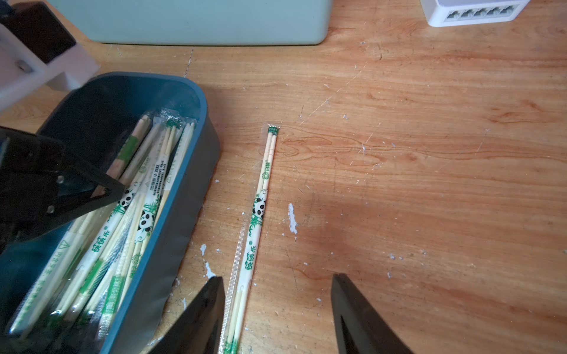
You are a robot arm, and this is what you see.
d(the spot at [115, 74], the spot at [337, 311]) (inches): 11
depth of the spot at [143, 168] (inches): 9
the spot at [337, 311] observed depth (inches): 3
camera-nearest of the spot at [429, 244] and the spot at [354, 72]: spot at [429, 244]
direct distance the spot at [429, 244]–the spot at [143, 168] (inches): 12
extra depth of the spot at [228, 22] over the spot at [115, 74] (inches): 2
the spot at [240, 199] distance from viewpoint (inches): 8
